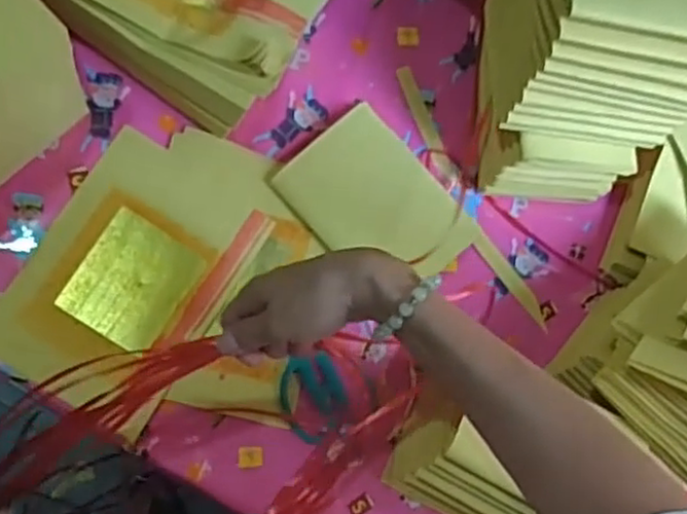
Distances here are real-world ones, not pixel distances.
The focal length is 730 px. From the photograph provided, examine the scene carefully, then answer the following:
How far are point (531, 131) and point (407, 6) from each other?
0.648 ft

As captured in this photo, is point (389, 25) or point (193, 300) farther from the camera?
point (389, 25)

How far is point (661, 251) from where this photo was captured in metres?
0.685

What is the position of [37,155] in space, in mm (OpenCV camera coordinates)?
(-266, -82, 655)

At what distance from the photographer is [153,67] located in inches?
24.25

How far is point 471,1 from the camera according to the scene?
0.763 metres

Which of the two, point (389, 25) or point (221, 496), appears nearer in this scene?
point (221, 496)

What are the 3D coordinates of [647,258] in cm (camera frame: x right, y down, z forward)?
(27.8, 0.6, 68.4)

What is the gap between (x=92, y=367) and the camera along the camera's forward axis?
21.91 inches

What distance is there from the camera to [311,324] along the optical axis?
1.445 ft

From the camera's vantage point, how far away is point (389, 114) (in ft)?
2.385

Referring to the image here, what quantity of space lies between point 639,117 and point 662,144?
2.80 inches

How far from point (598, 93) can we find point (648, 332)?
0.203 m

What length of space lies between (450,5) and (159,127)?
0.308 m

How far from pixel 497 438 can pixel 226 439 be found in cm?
29.9

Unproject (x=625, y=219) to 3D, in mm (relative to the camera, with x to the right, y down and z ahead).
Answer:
(267, -30, 714)

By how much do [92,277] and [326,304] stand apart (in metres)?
0.291

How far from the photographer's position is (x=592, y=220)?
28.96 inches

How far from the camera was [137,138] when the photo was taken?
67.3cm

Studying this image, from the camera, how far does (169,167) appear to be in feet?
2.215
